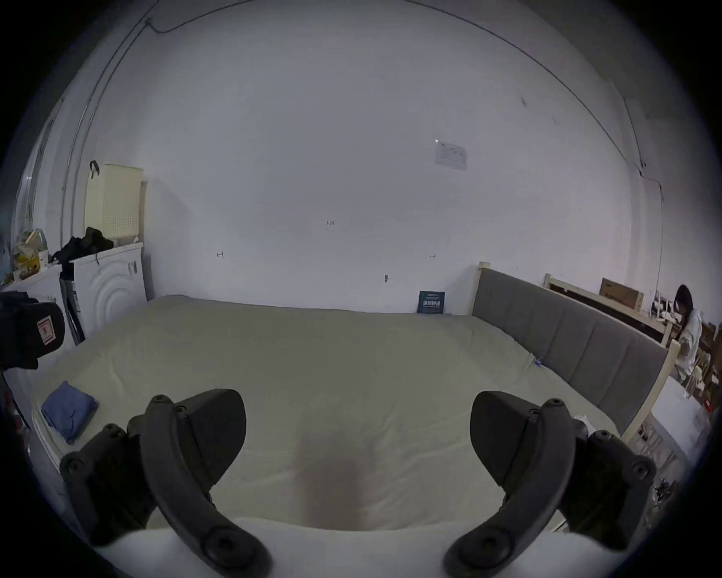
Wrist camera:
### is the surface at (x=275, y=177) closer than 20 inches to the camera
No

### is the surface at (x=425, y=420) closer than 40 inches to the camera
Yes

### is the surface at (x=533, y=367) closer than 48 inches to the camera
Yes

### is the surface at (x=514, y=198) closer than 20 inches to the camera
No

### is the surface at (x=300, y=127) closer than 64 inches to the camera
Yes

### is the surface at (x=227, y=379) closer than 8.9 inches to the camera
No

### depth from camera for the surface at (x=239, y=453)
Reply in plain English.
Maybe 11.9 inches.

